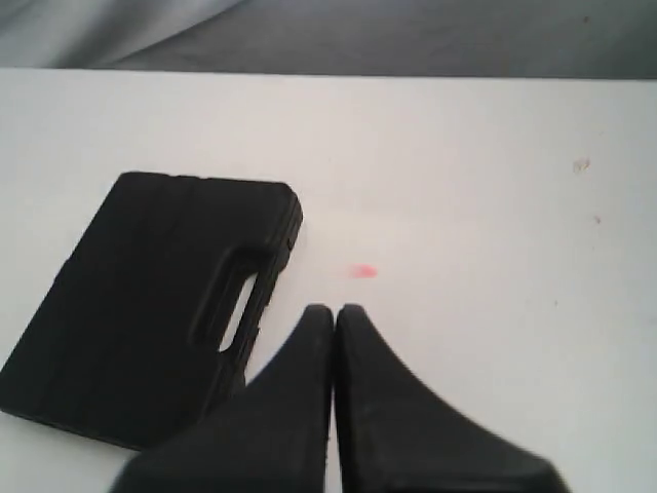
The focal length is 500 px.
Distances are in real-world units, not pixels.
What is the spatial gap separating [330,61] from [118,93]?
0.433m

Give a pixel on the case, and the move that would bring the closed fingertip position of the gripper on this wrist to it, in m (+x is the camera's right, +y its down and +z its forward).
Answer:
[155, 298], offset (-0.165, 0.035, 0.363)

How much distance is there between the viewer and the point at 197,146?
2.207ft

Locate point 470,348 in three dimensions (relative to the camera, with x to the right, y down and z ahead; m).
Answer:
(0.127, 0.109, 0.452)

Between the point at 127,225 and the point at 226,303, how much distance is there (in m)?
0.142

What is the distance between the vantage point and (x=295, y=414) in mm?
70

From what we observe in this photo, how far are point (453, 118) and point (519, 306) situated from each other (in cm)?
25.4

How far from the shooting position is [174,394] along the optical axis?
1.392ft

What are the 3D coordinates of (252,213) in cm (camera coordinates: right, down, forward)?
(-7.8, -1.4, 52.1)

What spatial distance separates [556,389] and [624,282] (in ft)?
0.397

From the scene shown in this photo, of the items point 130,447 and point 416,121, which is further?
point 416,121

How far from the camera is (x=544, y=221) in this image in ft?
1.672

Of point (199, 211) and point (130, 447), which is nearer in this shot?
point (130, 447)

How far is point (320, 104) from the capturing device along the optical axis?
67.4 centimetres

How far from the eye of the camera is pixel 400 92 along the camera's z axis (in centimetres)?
65.7

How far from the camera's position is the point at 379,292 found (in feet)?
1.642

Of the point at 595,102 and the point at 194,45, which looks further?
the point at 194,45

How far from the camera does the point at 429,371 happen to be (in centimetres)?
44.8
